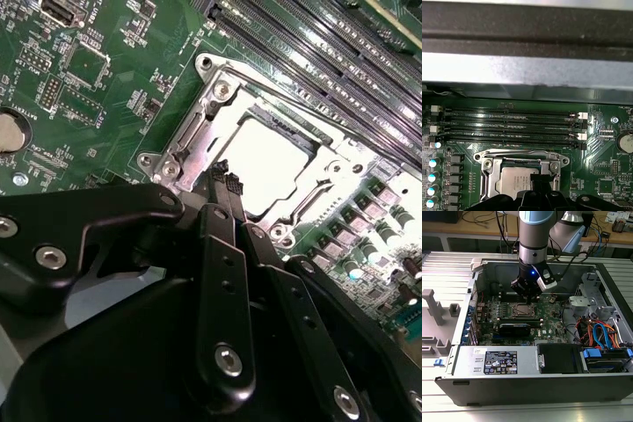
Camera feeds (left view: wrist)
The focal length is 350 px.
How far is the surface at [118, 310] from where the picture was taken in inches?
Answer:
2.9
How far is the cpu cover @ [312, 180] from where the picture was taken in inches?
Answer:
7.1
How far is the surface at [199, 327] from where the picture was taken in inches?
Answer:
2.7
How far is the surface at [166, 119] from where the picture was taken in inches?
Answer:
6.6
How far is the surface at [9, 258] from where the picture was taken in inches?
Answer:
2.5
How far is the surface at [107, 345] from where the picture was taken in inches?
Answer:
2.5
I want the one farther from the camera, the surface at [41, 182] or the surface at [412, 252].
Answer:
surface at [412, 252]
